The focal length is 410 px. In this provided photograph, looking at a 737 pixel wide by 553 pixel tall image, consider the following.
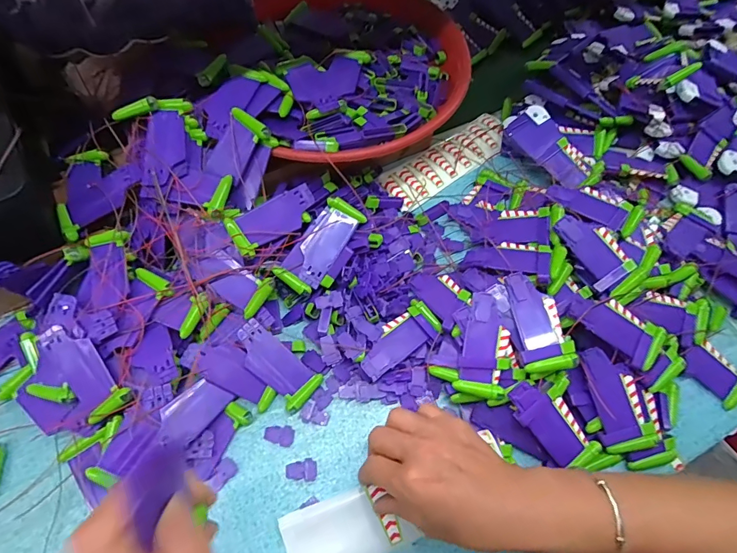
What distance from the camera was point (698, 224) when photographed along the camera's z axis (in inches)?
17.33

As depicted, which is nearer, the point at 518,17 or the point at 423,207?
the point at 423,207

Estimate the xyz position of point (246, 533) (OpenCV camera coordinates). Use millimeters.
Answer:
(-101, 213, 339)

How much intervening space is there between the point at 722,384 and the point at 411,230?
338mm

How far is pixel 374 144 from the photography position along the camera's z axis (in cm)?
42.0

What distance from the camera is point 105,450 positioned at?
34.9 cm

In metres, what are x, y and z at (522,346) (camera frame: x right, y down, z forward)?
(0.135, 0.062, 0.361)

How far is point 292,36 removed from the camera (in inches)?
19.77

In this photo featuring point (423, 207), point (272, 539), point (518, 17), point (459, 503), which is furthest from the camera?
point (518, 17)

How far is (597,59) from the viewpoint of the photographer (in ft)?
1.84

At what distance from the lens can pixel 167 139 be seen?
0.39m

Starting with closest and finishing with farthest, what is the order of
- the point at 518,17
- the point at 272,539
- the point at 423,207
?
1. the point at 272,539
2. the point at 423,207
3. the point at 518,17

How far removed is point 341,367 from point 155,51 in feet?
1.26

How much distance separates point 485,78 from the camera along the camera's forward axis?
649 mm

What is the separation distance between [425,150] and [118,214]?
13.73 inches

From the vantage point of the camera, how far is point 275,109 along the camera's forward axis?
1.394ft

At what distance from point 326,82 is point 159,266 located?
0.26 metres

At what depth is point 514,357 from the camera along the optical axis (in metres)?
0.37

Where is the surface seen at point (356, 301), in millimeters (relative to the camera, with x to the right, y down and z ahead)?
(-12, 24, 408)

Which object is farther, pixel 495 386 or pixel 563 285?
pixel 563 285

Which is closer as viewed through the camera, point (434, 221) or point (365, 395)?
point (365, 395)

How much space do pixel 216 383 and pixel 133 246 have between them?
0.496ft

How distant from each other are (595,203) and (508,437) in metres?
0.25
